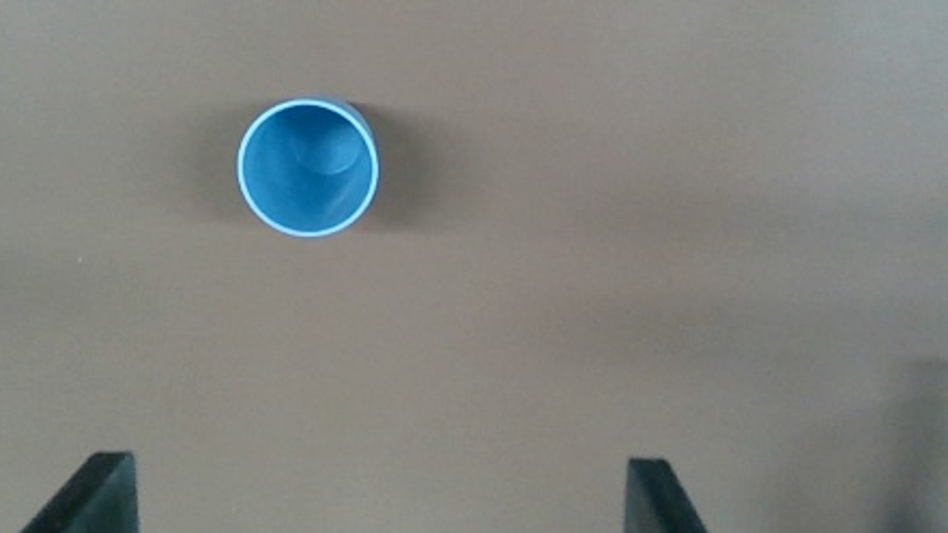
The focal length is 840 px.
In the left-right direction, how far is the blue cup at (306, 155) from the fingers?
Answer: Left by 3.1 in.
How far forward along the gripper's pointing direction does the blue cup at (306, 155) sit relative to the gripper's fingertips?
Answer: 16.4 in.
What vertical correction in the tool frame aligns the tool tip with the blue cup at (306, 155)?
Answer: Up by 1.0 in.
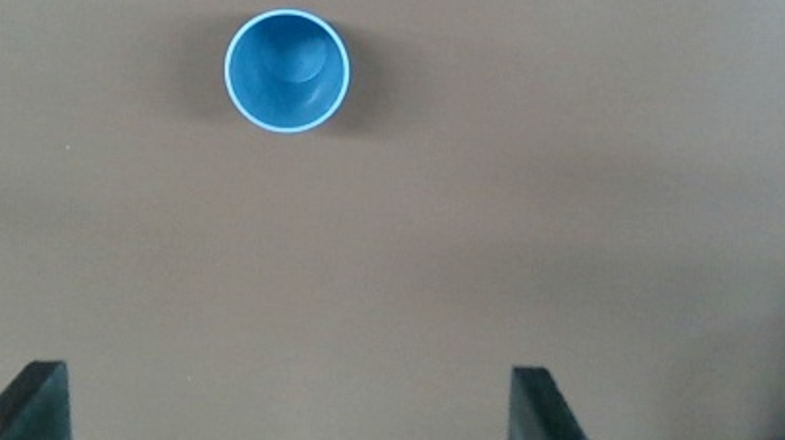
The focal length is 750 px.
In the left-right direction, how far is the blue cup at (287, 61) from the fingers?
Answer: Left by 1.2 in.
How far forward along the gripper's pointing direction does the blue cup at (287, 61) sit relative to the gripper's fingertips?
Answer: 16.7 in.
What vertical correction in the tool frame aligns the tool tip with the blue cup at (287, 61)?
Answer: Up by 2.0 in.
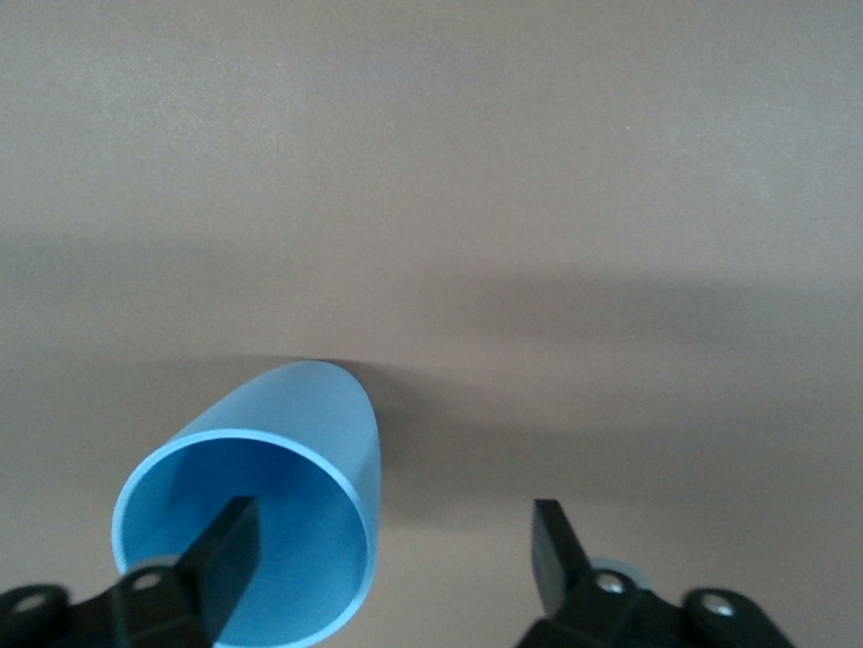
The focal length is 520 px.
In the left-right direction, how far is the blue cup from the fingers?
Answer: Left by 1.2 in.
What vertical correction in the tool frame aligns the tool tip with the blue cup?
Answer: Up by 1.1 in.
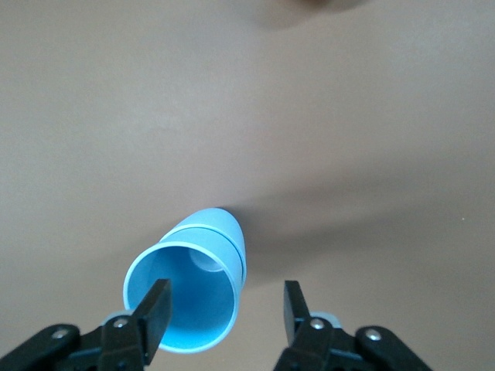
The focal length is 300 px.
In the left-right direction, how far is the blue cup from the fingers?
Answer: Left by 1.0 in.
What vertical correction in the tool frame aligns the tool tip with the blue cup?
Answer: Down by 1.9 in.
